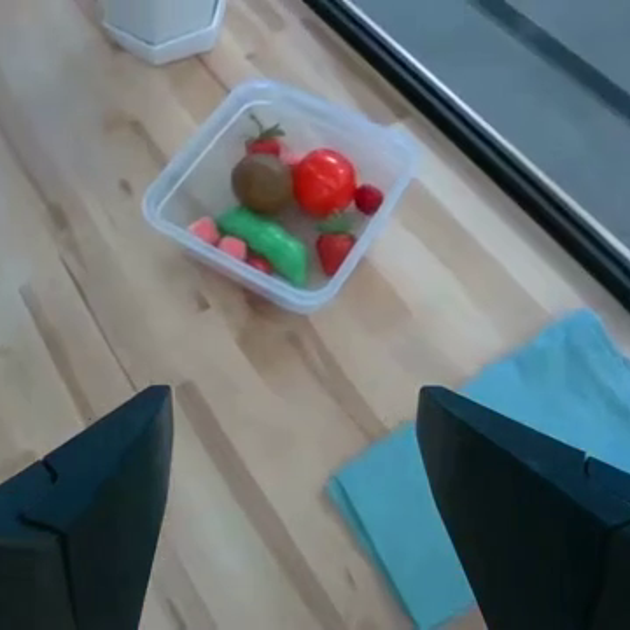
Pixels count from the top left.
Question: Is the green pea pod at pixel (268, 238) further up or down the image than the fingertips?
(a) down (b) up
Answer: b

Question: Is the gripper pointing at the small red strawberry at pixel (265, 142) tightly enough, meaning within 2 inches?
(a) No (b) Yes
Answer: b

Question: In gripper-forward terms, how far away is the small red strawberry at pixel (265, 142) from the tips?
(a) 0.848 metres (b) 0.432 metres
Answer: b

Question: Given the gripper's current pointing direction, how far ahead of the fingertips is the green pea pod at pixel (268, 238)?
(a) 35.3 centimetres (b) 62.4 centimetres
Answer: a

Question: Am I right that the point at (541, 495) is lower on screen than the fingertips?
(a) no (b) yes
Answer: b

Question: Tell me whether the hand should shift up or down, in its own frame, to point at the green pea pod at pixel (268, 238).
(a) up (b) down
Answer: b

